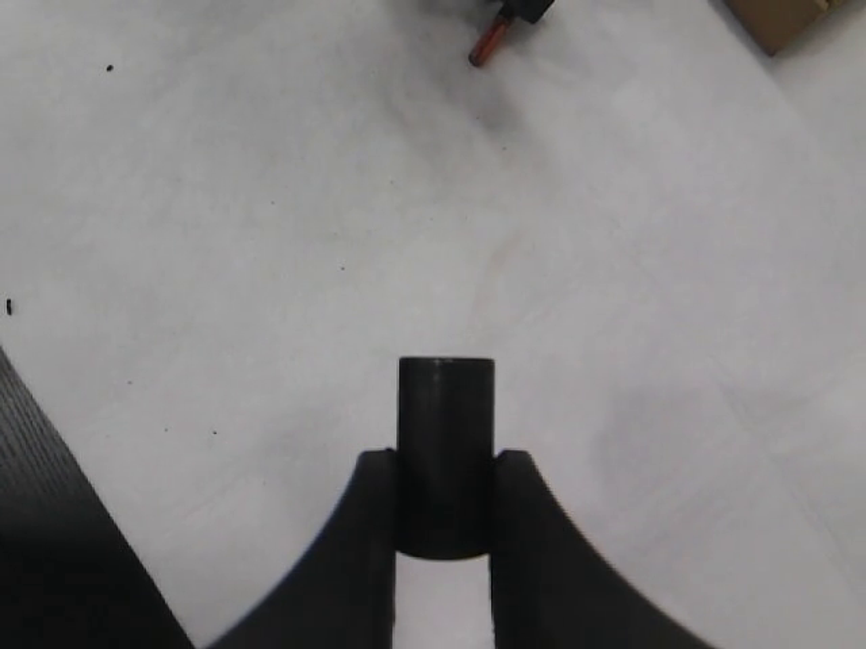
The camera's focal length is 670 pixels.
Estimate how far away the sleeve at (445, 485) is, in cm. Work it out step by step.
Actual size ~ 3.2 cm
Endpoints: (445, 358), (445, 559)
Apparent size = 559 - 358 = 201 px
Depth = focal length * actual size / apparent size = 670 * 3.2 / 201 = 10.7 cm
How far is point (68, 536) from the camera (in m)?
0.321
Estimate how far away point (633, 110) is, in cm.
39.2
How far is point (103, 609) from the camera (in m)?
0.319
